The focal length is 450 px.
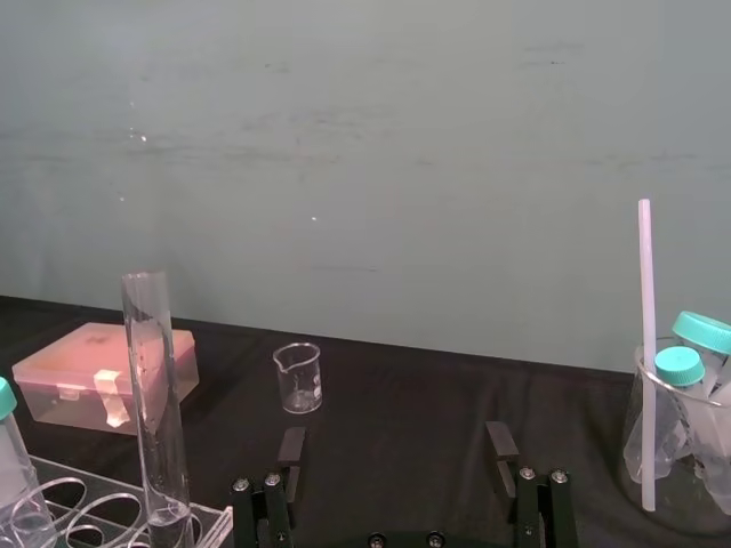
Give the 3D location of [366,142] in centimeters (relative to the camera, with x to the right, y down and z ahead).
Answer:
(-0.6, -21.4, 69.1)

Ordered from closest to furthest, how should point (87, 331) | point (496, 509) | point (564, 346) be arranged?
1. point (496, 509)
2. point (87, 331)
3. point (564, 346)

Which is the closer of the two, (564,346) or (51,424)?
(51,424)

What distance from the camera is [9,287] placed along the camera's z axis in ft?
3.508

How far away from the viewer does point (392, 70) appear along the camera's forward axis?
2.106 ft

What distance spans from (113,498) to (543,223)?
1.985ft

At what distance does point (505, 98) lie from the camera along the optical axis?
0.613m

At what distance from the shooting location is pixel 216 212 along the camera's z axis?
2.688 ft

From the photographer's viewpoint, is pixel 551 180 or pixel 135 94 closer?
pixel 551 180

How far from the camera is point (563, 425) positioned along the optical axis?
0.358 m

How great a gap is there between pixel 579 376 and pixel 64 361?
1.483 ft

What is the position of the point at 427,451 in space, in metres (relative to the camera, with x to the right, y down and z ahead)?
(0.043, 0.128, 0.338)

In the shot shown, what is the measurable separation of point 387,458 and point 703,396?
203mm

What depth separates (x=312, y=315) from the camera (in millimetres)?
845

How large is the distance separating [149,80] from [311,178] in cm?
32.8

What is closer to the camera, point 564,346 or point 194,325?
point 194,325

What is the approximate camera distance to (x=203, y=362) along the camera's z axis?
0.465 m

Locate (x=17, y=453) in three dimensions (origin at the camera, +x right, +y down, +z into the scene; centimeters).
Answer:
(-17.8, 8.7, 22.5)

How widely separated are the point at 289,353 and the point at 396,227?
385 millimetres

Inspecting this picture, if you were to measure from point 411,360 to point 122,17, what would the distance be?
0.731 meters

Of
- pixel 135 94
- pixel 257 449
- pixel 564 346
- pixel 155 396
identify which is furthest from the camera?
pixel 135 94

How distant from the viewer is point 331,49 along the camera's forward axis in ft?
2.146

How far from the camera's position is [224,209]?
0.811 m
